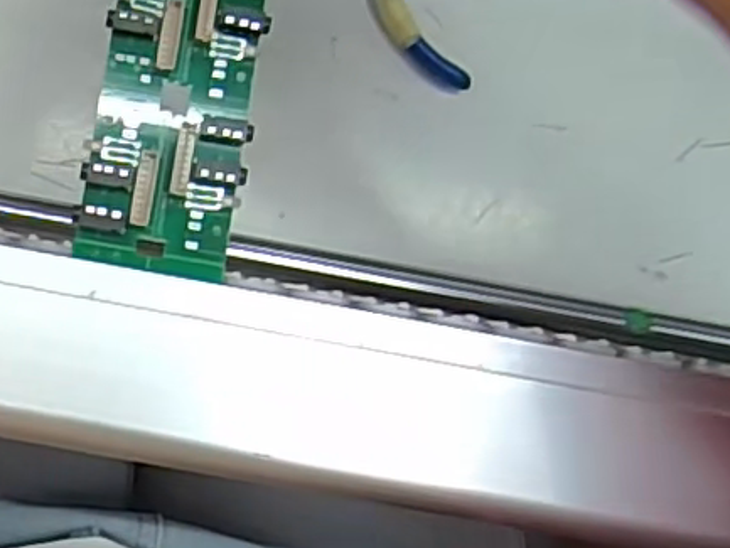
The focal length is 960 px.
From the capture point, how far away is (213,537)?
409 mm

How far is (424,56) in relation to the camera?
385mm

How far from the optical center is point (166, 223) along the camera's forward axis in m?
0.26

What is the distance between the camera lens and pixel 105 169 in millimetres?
247

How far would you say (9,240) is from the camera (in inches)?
9.72

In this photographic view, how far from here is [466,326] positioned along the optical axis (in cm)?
28.2

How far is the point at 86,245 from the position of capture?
251 mm

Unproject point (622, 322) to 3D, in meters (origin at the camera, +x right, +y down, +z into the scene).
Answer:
(0.083, 0.015, 0.369)

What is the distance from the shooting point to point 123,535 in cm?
39.1

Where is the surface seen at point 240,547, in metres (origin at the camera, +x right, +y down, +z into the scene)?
(-0.055, 0.113, 0.413)

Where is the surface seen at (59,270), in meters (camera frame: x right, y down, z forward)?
(-0.081, 0.000, 0.246)

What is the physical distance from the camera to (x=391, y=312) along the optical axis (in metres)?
0.28
